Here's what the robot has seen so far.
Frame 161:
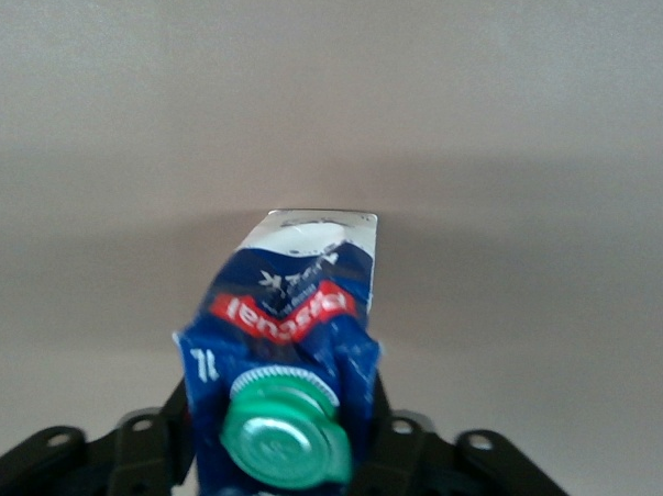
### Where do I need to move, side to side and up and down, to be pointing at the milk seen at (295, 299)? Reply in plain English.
The offset is 0.4 cm to the right and 4.1 cm up.

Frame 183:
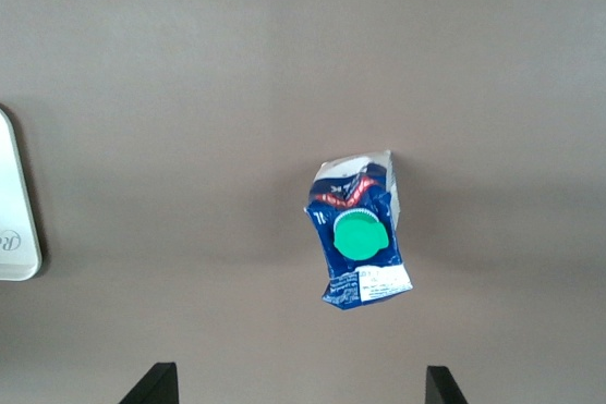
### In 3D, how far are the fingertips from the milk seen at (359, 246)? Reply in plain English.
The fingertips are 11.6 cm from the milk seen at (359, 246).

